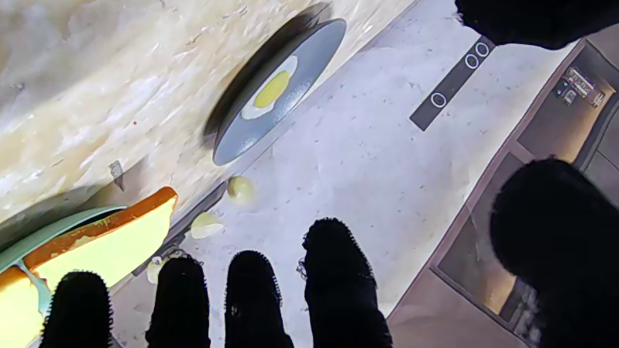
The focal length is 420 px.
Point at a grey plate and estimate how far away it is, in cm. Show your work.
Location: (311, 56)
Edges: (215, 151), (344, 21)
Size in pixels = √((344 - 215)² + (151 - 21)²) = 183 px
True size ≈ 17.3 cm
Depth = focal length × true size / size in pixels = 420 × 17.3 / 183 = 39.7 cm
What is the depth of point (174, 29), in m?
0.211
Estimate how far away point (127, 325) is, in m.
0.519
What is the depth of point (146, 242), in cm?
35.1
